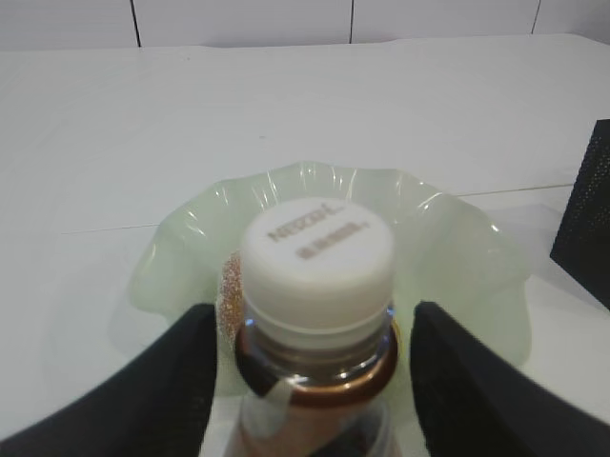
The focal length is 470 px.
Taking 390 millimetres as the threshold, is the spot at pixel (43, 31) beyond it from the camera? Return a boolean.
true
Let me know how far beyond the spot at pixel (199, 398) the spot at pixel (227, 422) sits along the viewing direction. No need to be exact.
~139 millimetres
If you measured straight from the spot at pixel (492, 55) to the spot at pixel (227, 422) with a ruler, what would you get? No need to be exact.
~809 millimetres
